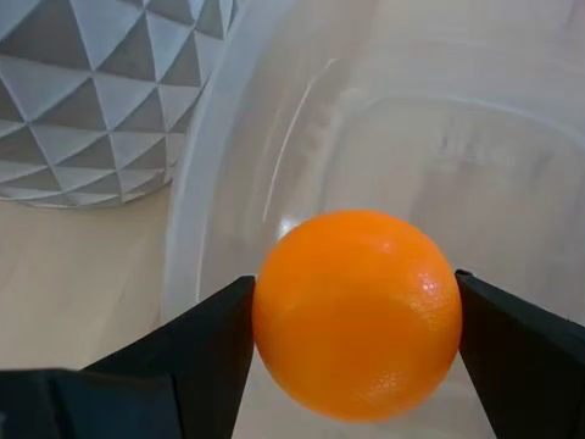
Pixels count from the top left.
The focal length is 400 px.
So how far away from us is pixel (345, 95) in this picture?
Somewhere near 15.2 centimetres.
What distance separates pixel (356, 177) from pixel (345, 95)?
I'd say 3.3 centimetres.
Verify: pixel (569, 39) has smaller depth from the camera than pixel (0, 184).
No.
Tell me which of pixel (356, 177) and pixel (144, 77) is more distant from the lens.
Pixel (356, 177), I'd say.
Checking: how far is pixel (0, 184) from pixel (144, 77)?
Looks like 4.9 centimetres.
